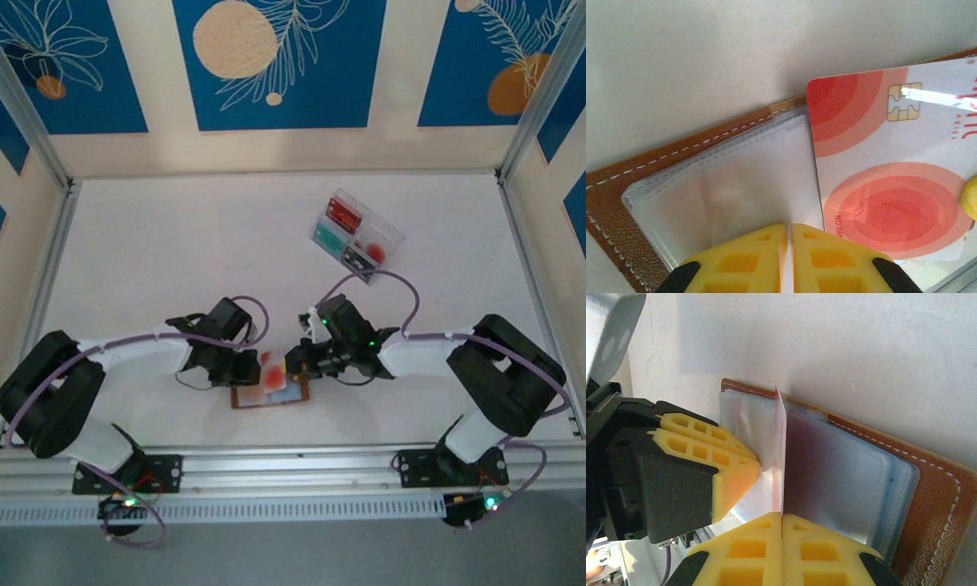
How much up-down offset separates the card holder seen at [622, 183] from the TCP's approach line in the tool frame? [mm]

35 up

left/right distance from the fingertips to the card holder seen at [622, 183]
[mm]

45 left

